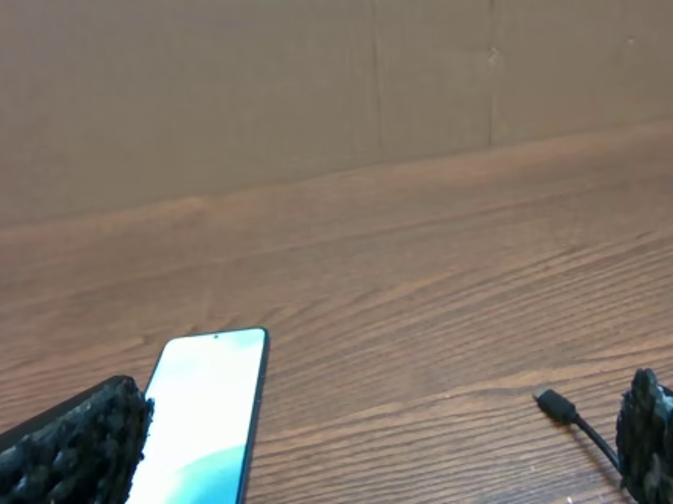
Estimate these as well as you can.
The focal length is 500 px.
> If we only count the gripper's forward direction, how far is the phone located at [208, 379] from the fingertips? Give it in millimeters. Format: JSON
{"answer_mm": 180}
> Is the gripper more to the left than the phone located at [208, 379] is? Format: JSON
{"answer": false}
